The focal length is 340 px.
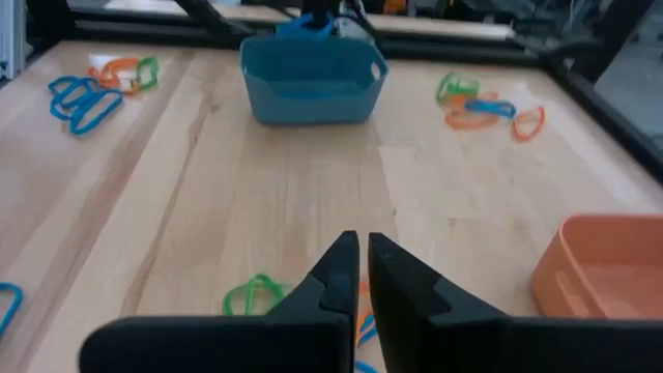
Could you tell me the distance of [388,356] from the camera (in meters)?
0.081

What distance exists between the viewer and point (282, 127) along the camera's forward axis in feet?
1.199

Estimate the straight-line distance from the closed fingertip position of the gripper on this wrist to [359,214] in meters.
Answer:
0.182

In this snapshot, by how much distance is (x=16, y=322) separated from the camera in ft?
0.673

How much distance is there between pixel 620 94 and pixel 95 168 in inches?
115.99

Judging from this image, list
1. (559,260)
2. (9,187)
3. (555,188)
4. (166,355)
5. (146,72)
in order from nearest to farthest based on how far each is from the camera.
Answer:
(166,355), (559,260), (9,187), (555,188), (146,72)

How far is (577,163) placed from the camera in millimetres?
369

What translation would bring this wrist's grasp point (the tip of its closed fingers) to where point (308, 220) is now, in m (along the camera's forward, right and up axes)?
(0.172, -0.031, -0.009)

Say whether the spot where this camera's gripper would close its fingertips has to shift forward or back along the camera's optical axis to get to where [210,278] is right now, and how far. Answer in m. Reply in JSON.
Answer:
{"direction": "forward", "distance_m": 0.128}

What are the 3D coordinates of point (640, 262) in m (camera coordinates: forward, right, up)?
(0.262, 0.243, -0.059)

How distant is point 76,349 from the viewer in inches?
7.77

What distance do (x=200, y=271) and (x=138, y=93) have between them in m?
0.261

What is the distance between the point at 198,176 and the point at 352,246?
0.817 ft

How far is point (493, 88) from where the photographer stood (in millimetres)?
476

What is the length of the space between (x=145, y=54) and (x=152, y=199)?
27.8 centimetres

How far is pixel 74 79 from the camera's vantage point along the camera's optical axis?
39.1cm

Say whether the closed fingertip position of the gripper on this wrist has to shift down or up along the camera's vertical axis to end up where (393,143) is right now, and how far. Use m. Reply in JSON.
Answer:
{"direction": "up", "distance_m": 0.066}

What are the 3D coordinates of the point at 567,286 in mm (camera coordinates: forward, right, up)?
(208, 147, -62)

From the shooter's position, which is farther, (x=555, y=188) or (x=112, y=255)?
(x=555, y=188)

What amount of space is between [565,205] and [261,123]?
318 millimetres

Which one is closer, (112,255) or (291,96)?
(112,255)

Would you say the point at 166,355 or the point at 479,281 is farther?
the point at 479,281

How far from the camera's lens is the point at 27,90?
0.372 metres

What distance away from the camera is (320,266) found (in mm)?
78

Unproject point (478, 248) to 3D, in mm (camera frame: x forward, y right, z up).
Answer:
(277, 120, -50)

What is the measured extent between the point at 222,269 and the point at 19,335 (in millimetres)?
120

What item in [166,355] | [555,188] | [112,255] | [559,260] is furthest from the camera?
[555,188]
